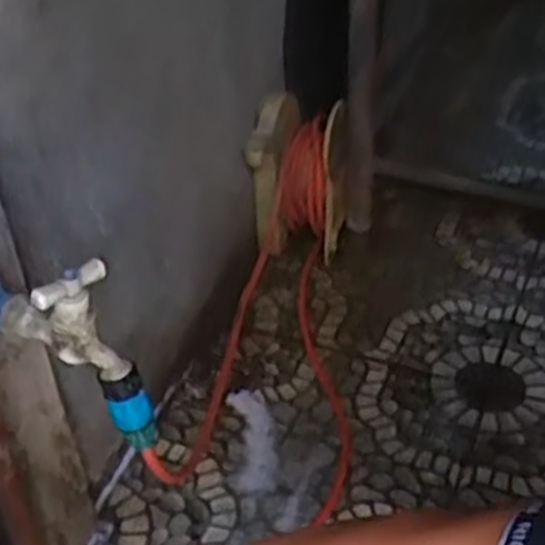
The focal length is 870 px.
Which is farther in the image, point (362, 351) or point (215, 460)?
point (362, 351)

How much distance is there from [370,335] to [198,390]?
0.285 meters

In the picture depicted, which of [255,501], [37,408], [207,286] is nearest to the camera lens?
[37,408]

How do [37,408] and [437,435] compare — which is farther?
[437,435]

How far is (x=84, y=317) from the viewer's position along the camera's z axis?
0.654 meters

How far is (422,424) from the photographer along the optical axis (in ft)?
3.622

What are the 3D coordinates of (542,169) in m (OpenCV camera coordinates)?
(0.492, -0.188, 1.573)

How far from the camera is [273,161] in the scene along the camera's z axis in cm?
129.7

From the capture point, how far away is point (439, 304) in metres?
1.279

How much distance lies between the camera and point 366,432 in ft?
3.594

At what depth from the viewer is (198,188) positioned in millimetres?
1195

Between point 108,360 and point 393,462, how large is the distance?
1.699 feet

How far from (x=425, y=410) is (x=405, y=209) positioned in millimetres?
432

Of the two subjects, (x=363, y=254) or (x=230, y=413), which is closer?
(x=230, y=413)

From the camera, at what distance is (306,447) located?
41.87 inches

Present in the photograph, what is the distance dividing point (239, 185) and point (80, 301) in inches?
25.36

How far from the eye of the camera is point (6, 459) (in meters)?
0.681

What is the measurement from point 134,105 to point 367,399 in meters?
0.476

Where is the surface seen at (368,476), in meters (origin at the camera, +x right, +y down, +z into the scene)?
(0.121, 0.256, 1.069)

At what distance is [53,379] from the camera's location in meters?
0.844

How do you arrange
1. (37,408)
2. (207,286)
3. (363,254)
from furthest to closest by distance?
(363,254) → (207,286) → (37,408)

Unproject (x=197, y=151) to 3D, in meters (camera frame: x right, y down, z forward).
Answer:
(-0.099, -0.160, 1.176)

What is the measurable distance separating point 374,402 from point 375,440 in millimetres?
63
